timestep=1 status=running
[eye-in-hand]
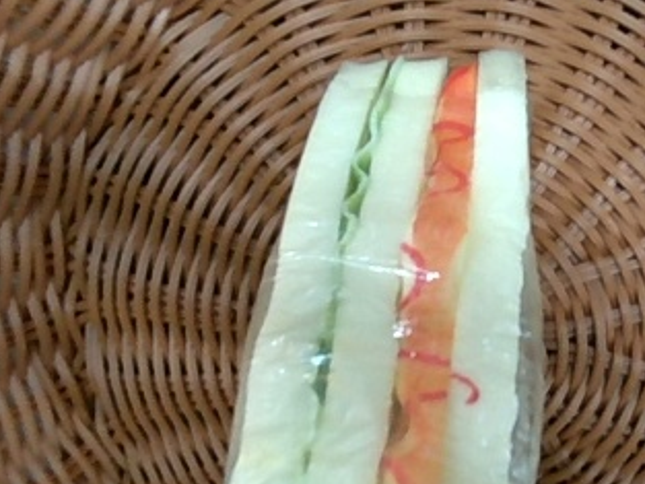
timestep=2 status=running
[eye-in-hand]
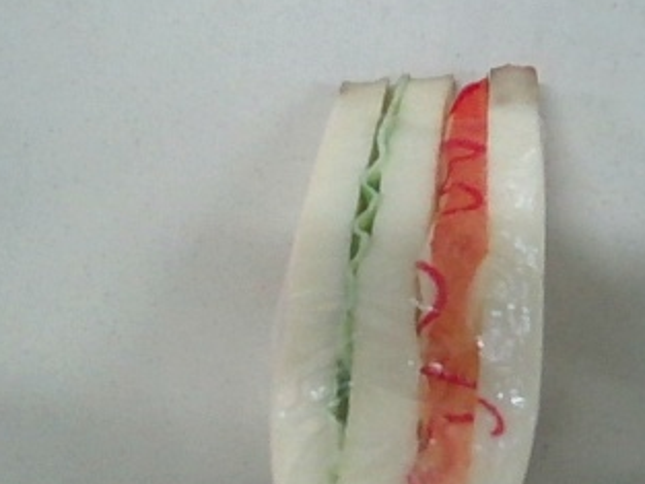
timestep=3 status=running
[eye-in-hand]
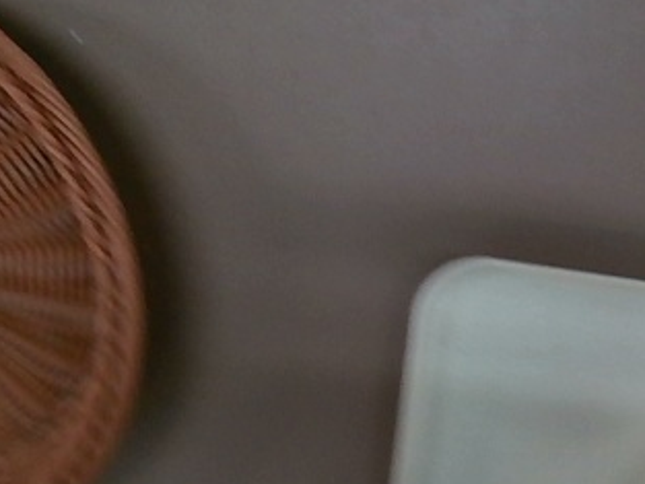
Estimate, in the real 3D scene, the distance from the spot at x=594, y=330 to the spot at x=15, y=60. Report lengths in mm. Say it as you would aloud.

two hundred eighty-one millimetres

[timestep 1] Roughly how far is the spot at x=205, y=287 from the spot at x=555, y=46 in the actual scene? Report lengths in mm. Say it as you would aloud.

one hundred fourteen millimetres

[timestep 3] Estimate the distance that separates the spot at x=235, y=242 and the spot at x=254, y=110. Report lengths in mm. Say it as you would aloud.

sixty-five millimetres

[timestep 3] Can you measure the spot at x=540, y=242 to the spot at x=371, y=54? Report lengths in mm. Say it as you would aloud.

one hundred eighteen millimetres

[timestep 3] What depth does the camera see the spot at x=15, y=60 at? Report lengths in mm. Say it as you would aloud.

three hundred sixty millimetres

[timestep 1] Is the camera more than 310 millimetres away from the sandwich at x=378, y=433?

no

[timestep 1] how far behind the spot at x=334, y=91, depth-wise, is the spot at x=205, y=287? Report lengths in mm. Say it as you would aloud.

thirty-eight millimetres

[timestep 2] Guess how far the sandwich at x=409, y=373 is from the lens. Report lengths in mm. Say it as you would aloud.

one hundred twenty-six millimetres

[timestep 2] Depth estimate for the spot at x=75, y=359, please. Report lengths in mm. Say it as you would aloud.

two hundred twenty-eight millimetres

